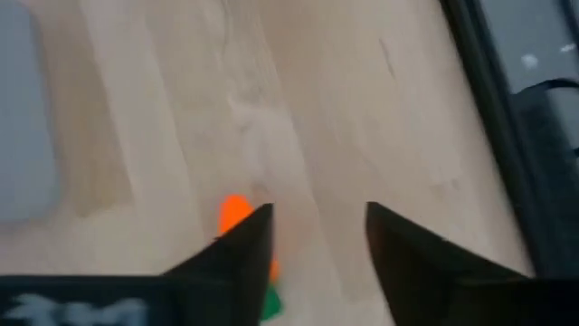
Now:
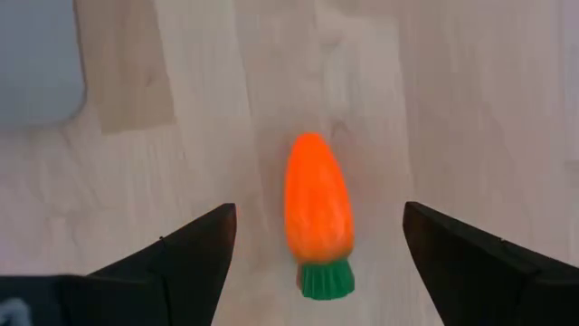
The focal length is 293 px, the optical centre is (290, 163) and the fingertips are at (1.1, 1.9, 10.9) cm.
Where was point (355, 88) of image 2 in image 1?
[265, 157]
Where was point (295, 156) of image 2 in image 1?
[226, 212]
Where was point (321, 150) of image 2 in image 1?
[246, 205]
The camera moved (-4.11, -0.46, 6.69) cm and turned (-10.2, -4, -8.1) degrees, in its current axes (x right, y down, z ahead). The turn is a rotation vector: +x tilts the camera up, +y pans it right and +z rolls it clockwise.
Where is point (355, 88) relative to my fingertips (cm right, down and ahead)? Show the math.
Same point in image 1: (265, 157)
Lens distortion: small
With the camera's turn undone = (265, 157) rotated by (10.2, 4, 8.1) degrees = (290, 102)
Shift in x = 290 - 355 = -65 px
Pixels from centre = 290 - 290 = 0 px
Depth = (focal length * move right - pixels from centre * move ahead) / shift = (293 * (-4.11) - 0 * 6.69) / (-65) = (-1204.23 - 0) / (-65) = -1204.23 / (-65) = 18.5 cm
Right of the camera = (x - centre x) * depth / focal length = (355 - 290) * 18.5 / 293 = 4.1 cm
Down from the camera = (y - centre y) * depth / focal length = (88 - 163) * 18.5 / 293 = -4.7 cm
From the fingertips = (right, down, depth) - fingertips = (4.1, -4.7, 18.5) - (1.1, 1.9, 10.9) = (3.0, -6.6, 7.6) cm
Between the fingers? no
